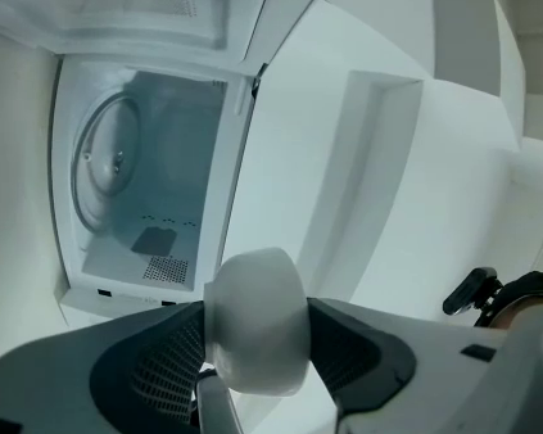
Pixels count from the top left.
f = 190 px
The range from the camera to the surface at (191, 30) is 94 mm.
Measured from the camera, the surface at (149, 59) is 133 mm away.
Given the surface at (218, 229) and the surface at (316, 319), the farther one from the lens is the surface at (218, 229).
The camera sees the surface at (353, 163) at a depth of 590 mm.
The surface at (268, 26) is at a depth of 80 mm.
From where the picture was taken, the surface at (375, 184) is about 561 mm away.
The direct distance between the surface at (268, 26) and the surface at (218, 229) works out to 204 mm.
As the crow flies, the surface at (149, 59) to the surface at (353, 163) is 599 mm.
